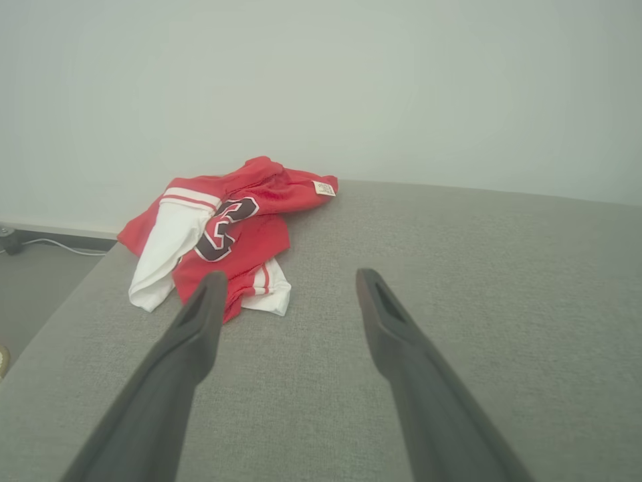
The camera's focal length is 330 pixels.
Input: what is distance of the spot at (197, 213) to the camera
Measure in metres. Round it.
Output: approx. 0.31 m
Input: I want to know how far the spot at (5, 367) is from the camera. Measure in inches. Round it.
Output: approx. 18 in
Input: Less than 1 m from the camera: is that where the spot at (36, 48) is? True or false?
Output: true
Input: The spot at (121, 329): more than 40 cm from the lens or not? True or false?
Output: false
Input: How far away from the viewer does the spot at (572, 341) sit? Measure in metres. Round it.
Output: approx. 0.29 m
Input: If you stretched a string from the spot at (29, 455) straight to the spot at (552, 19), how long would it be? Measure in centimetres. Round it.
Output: approx. 87 cm
